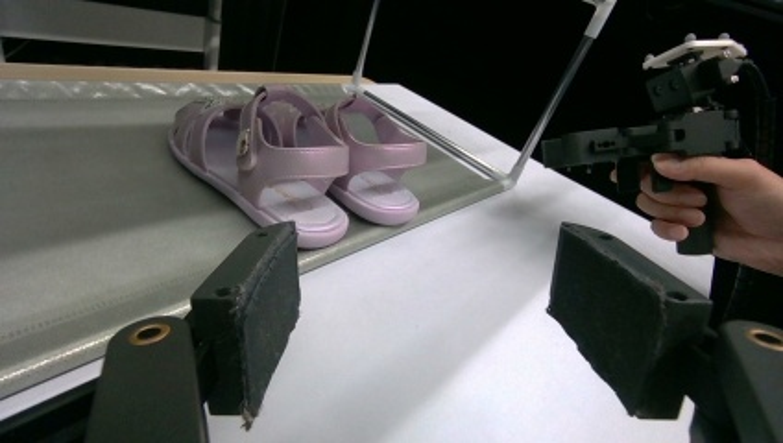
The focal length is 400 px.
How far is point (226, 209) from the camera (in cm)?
26.0
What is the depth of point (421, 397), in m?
0.195
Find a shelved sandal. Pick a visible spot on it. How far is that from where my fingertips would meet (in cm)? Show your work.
Where the fingertips would meet: at (425, 248), depth: about 11.4 cm
Shelved sandal: at (272, 174), depth: about 22.5 cm
Forward = object depth - fingertip depth = 22.5 - 11.4 = 11.1 cm
Right of the fingertips: about -7.6 cm
Down from the fingertips: about -3.4 cm
Total distance = sqrt(forward^2 + right^2 + down^2) = sqrt(11.1^2 + (-7.6)^2 + (-3.4)^2) = 13.9 cm
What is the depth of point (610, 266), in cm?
8.0
